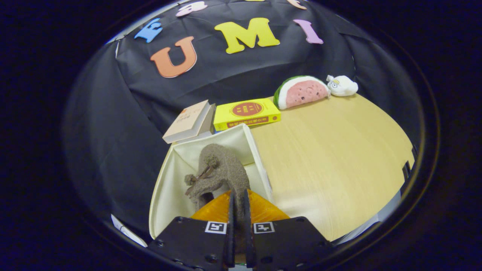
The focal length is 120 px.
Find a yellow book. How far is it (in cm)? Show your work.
Position in the image: (251, 112)
Edges: (214, 118), (277, 108)
Size in pixels = sqrt((277 - 214)^2 + (118 - 108)^2) = 64 px
True size: about 26.4 cm
Depth = focal length * true size / size in pixels = 120 * 26.4 / 64 = 49.5 cm
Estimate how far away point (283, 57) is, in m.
0.590
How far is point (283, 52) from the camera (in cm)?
56.2
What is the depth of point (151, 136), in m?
0.738
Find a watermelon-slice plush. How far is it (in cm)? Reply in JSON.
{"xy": [303, 89], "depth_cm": 45.3}
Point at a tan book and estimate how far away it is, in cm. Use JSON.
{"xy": [185, 127], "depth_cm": 42.1}
